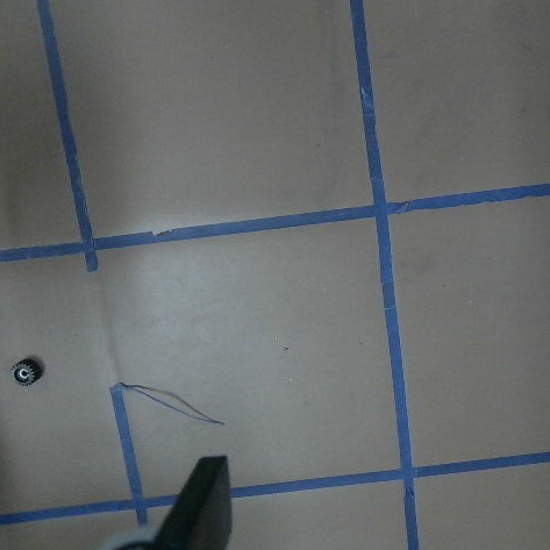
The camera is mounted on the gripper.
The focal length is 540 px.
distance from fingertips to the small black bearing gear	42 cm
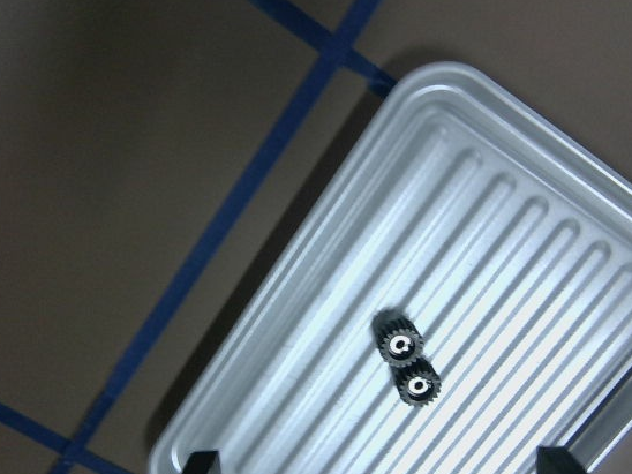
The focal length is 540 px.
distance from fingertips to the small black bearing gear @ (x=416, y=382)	11 cm
